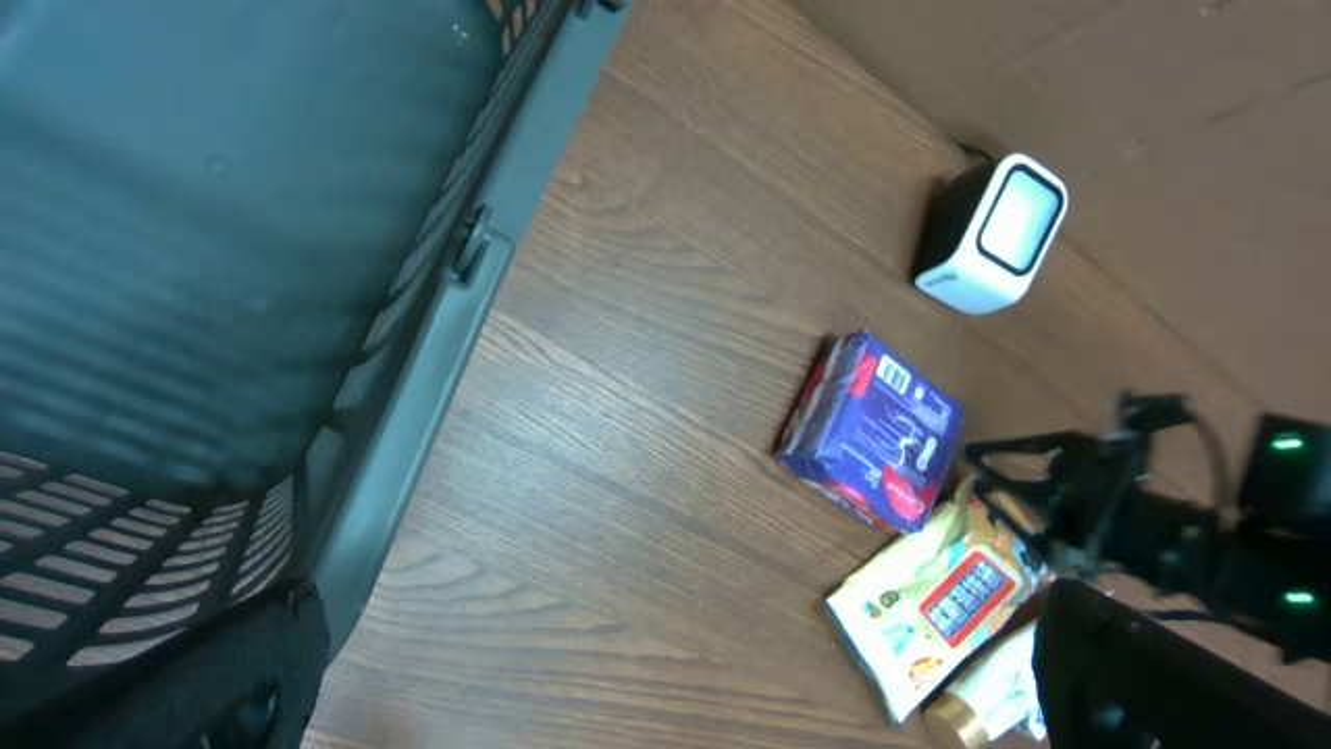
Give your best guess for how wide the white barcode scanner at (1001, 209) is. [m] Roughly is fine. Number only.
0.11
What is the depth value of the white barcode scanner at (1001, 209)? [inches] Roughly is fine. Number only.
23
